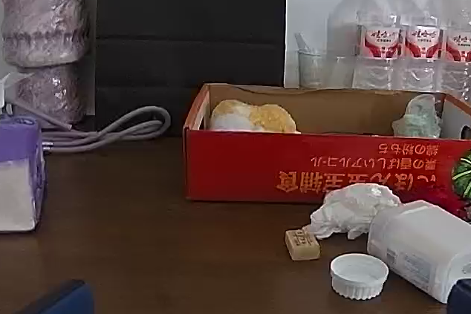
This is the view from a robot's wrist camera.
From the camera's view, is it untrue that the white plastic bottle at pixel x=430, y=251 is not to the right of the crumpled white tissue?
(a) no (b) yes
b
If the round white cap at pixel x=357, y=276 were moved to the other side of the white plastic bottle at pixel x=430, y=251, which way would it travel in the picture, left or right?
(a) left (b) right
b
Trimming the image from the top edge downward, which of the crumpled white tissue or the round white cap at pixel x=357, y=276 stays visible longer?
(a) the round white cap (b) the crumpled white tissue
a
Were the photo reflected across its horizontal midline, where would the crumpled white tissue end up, right or left?
(a) left (b) right
b
Which side edge, right or left, could the red cardboard box at pixel x=348, y=162 reach with the shorter sideways trip?
(a) right (b) left
a
